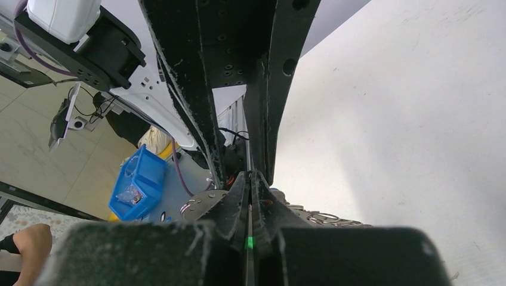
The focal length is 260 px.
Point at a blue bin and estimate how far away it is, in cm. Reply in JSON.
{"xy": [142, 170], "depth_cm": 88.7}
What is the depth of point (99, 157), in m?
2.70
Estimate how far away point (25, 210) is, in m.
2.07
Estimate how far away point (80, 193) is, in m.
2.45
